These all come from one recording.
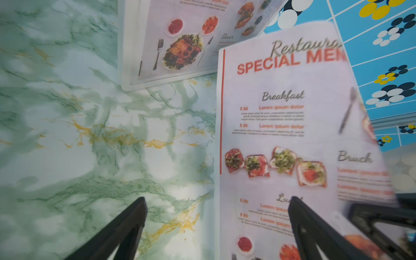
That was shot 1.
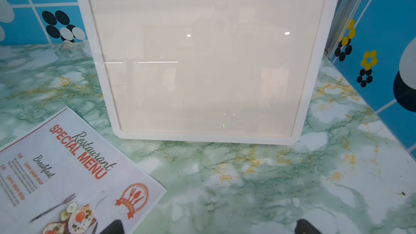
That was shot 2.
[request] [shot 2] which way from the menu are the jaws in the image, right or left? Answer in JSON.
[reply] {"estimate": "right"}
